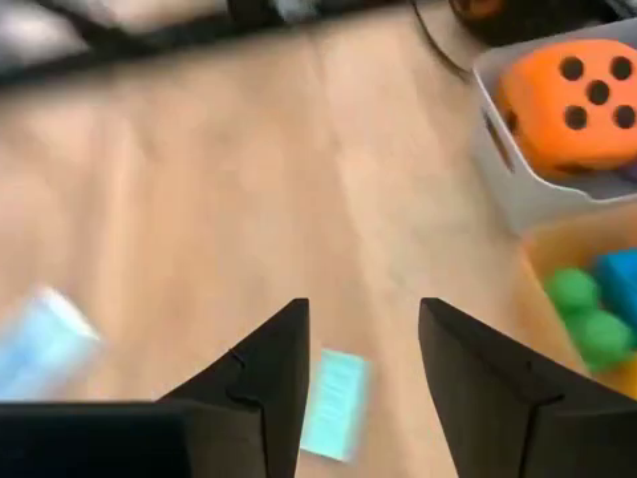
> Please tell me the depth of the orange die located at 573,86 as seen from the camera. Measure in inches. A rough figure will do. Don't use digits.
Eleven inches
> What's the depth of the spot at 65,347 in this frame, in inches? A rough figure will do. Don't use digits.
Twelve inches
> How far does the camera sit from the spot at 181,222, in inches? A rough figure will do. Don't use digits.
Fifteen inches
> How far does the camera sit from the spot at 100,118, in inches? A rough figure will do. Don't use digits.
Nineteen inches
